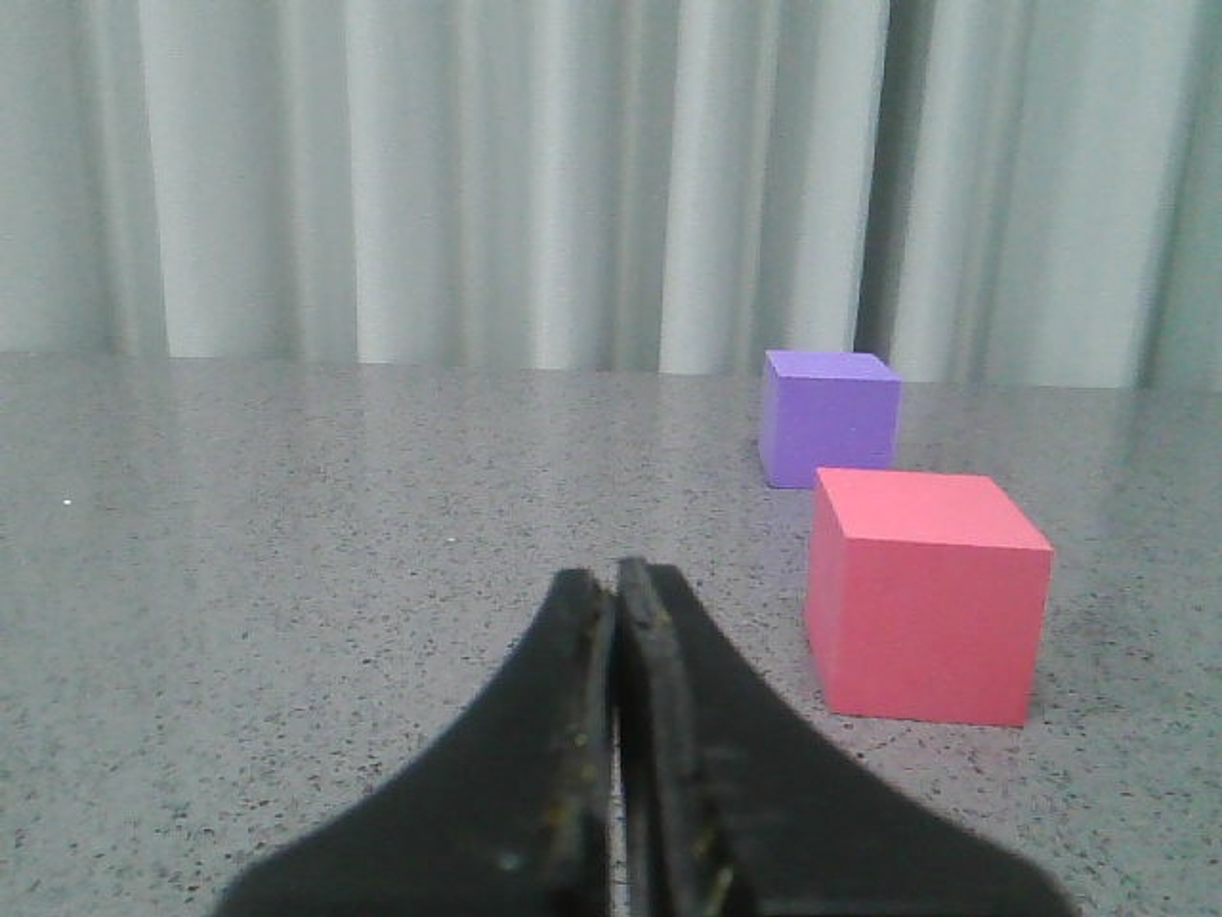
Which side of the image is free of the purple cube at x=829, y=409, left or right?
Answer:
Left.
If the photo is revealed on screen with an upward wipe, which of the purple cube at x=829, y=409 or the red-pink cube at x=927, y=587 shows up first?
Answer:
The red-pink cube.
If the image is revealed gradually from the bottom up, which of the red-pink cube at x=927, y=587 or the purple cube at x=829, y=409 appears first?
Answer:
The red-pink cube.
Applying a synthetic depth-of-field filter focused right near the lens, which would lose less detail, the red-pink cube at x=927, y=587 or the purple cube at x=829, y=409?
Answer:
The red-pink cube.
